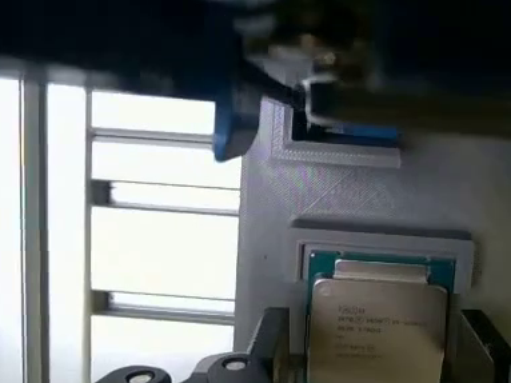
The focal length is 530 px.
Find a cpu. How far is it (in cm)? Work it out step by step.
Position in the image: (375, 332)
Opposite edges: (307, 328), (444, 337)
Span in the image = √((444 - 307)² + (337 - 328)²) = 137 px
Actual span ≈ 4.2 cm
Distance = focal length × actual span / span in the image = 530 × 4.2 / 137 = 16.2 cm
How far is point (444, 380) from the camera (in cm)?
16.6
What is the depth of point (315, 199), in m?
0.169
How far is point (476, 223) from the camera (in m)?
0.170
